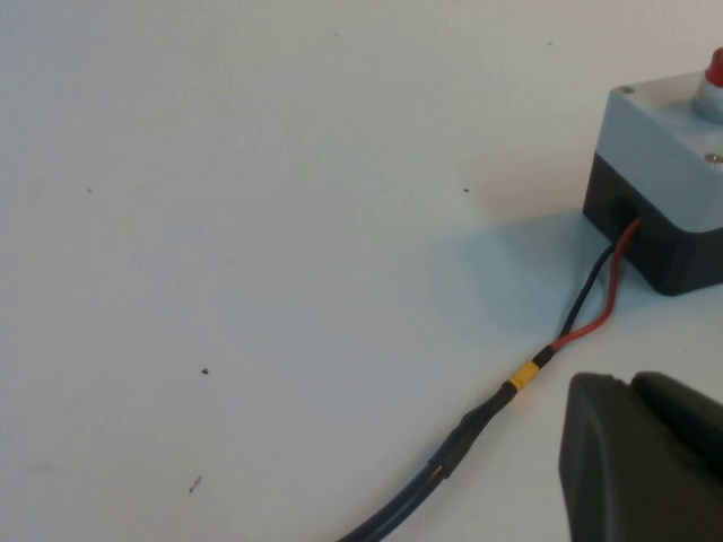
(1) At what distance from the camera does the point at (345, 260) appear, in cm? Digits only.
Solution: 33.6
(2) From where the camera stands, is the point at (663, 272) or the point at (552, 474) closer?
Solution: point at (552, 474)
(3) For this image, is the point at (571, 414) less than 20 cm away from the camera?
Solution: yes
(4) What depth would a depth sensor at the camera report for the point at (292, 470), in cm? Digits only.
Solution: 25.0
